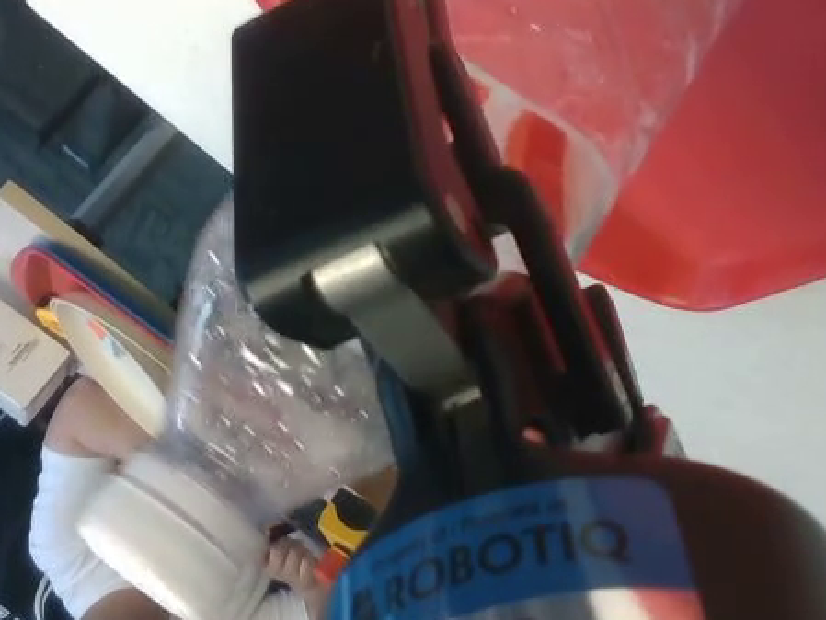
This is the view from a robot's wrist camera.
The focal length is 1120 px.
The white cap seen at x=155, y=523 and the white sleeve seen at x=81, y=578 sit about 68.5 inches from each other.
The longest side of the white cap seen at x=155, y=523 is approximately 1.3 inches.
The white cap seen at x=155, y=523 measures 0.9 inches across.
